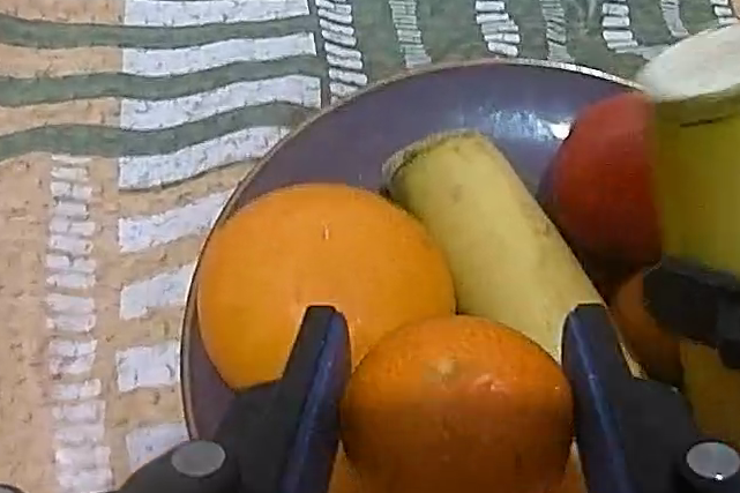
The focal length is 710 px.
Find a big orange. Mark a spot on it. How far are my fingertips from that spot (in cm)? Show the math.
Where the fingertips would meet: pixel (459, 330), depth ≈ 13.1 cm
Big orange: pixel (339, 247), depth ≈ 15.7 cm
Forward = object depth - fingertip depth = 15.7 - 13.1 = 2.6 cm
Right of the fingertips ≈ -2.7 cm
Down from the fingertips ≈ -1.2 cm
Total distance = √(forward² + right² + down²) = √(2.6² + (-2.7)² + (-1.2)²) = 3.9 cm
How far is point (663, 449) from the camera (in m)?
0.08
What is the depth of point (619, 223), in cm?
18.8
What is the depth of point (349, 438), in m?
0.10
